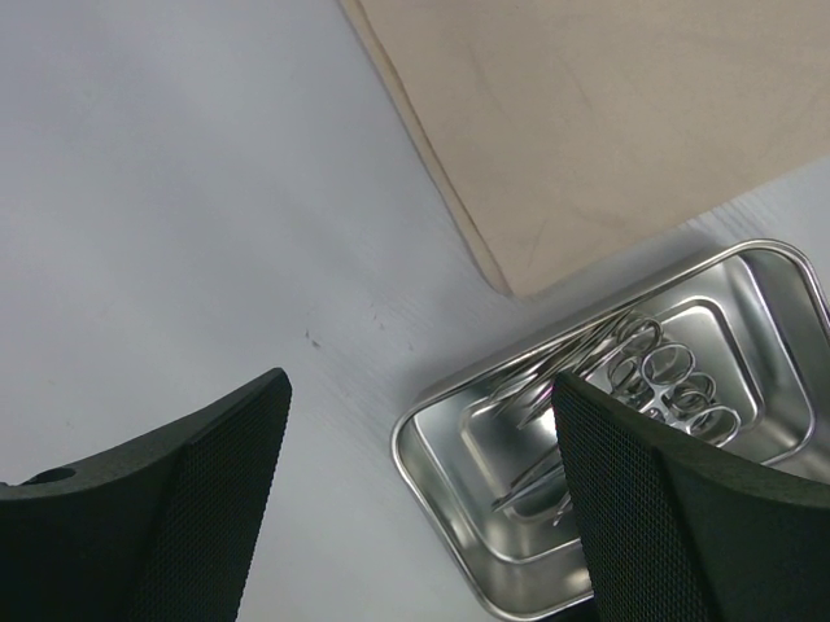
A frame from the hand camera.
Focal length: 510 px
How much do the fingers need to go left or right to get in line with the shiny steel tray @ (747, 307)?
7.5 inches right.
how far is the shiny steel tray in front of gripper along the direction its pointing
4.4 inches.
